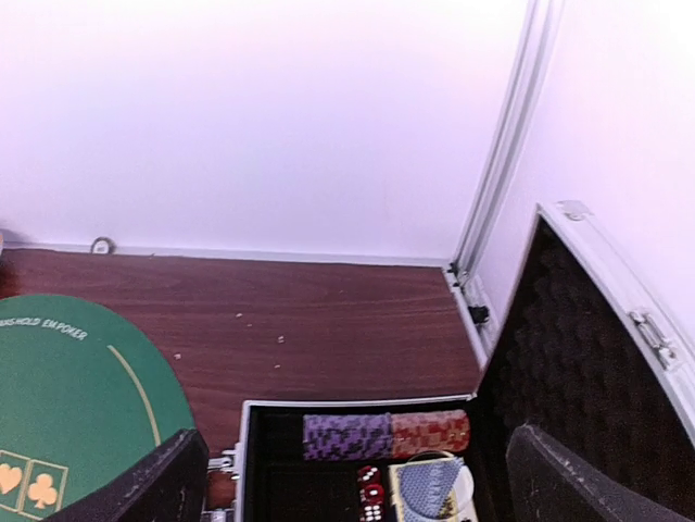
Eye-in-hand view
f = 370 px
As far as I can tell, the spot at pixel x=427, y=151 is 17.1 inches from the camera.
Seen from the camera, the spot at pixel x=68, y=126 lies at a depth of 13.9 inches.
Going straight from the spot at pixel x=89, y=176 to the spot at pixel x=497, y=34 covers 21.4 inches.
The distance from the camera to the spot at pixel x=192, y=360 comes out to 13.6 inches.
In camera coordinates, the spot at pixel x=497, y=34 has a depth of 13.5 inches.
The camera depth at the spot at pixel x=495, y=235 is 18.8 inches.
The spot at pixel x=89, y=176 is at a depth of 15.8 inches.
